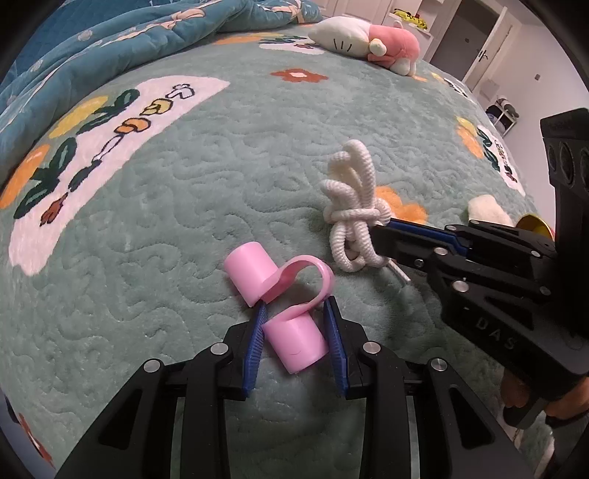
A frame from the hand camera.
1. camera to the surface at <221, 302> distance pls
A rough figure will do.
0.11 m.
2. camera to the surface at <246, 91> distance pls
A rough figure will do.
0.22 m.
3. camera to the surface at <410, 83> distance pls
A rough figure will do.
0.34 m.
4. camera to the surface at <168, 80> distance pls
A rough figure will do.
0.22 m.
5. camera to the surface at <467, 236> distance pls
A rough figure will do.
0.11 m.
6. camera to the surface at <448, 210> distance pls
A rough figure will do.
0.18 m.
